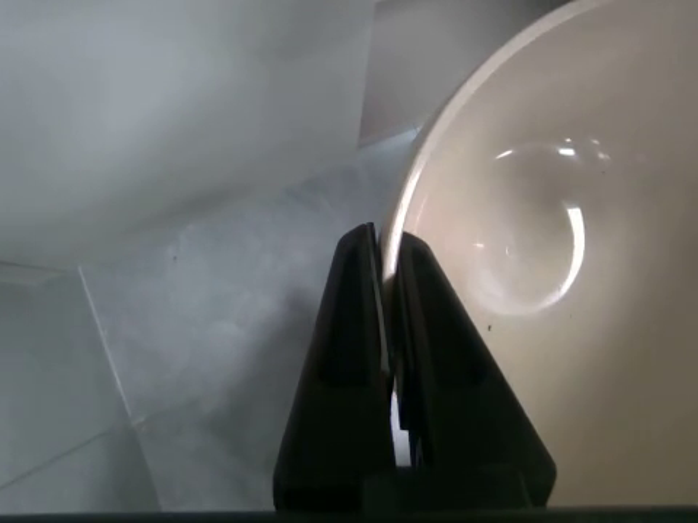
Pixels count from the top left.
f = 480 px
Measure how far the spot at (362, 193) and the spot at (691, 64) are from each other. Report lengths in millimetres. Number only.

582

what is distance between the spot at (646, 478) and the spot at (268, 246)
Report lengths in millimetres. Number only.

596

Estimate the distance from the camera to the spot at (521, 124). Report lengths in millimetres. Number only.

148

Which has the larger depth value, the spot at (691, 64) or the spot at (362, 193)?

spot at (362, 193)

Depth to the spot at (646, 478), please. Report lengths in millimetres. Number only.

138

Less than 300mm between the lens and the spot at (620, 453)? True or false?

true

